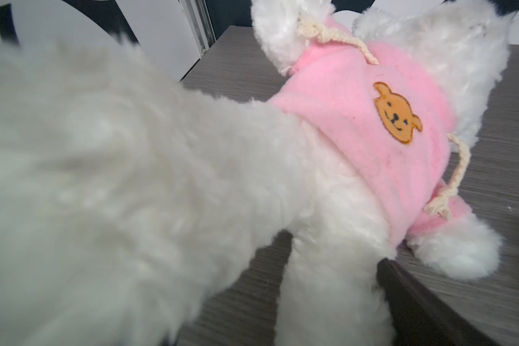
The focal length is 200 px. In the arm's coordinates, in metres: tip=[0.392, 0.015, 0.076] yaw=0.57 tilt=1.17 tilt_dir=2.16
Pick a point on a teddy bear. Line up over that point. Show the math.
Teddy bear: at (330, 179)
Going straight down, the gripper lands at: (283, 295)
Offset right in the image ≈ 0.024 m
Offset up in the image ≈ 0.032 m
Image right, in the arm's axes = (cos(yaw), sin(yaw)) = (cos(0.57), sin(0.57)) = (0.842, 0.540)
Image up, in the arm's axes = (-sin(yaw), cos(yaw)) = (-0.540, 0.842)
Move = offset right × image right + offset up × image up = 0.024 × (0.842, 0.540) + 0.032 × (-0.540, 0.842) = (0.003, 0.040) m
New position = tip + move = (0.392, 0.015) + (0.003, 0.040) = (0.395, 0.055) m
Length of the move = √(0.003² + 0.040²) = 0.040 m
Lined up before the move (within 0.02 m)? 0.040 ≥ 0.02, so no
